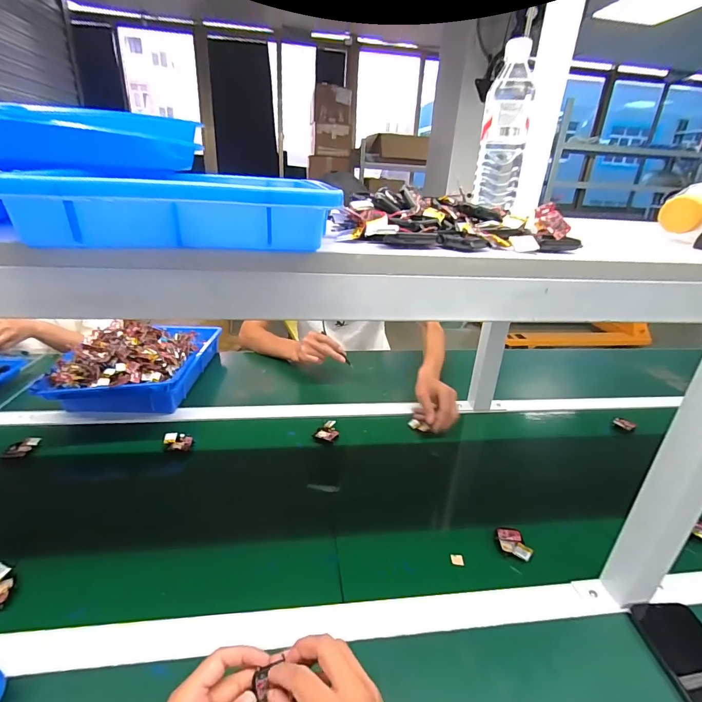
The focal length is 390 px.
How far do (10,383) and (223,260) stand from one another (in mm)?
838

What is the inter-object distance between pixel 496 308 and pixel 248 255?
0.687 ft

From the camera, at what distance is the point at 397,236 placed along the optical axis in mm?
317

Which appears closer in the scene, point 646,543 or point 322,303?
point 322,303

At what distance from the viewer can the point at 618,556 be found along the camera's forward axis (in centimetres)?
47.7

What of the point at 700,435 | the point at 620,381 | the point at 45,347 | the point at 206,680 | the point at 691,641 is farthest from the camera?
the point at 620,381

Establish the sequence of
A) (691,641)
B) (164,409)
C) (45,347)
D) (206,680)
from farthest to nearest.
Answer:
1. (45,347)
2. (164,409)
3. (691,641)
4. (206,680)

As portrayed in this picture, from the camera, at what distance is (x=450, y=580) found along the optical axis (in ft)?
1.764

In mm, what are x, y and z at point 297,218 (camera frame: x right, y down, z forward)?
(-37, -93, 273)

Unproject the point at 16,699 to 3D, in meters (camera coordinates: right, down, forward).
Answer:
(-0.299, 0.311, 0.350)

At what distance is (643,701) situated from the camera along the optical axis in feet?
1.262

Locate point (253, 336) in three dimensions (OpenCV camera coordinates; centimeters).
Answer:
(-25.8, -3.9, 103.9)

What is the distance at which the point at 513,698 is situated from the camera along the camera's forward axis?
39.0 centimetres

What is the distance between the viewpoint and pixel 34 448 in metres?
0.675

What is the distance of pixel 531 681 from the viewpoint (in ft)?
1.315

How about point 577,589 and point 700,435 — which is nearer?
point 700,435

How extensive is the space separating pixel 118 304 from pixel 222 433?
53.7 cm

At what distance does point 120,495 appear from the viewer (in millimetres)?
830

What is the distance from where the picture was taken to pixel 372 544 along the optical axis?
0.559 metres

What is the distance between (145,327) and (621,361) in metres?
1.362

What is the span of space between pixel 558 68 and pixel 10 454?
109.3 cm

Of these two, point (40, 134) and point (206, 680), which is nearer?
point (40, 134)

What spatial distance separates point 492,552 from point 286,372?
0.636 meters
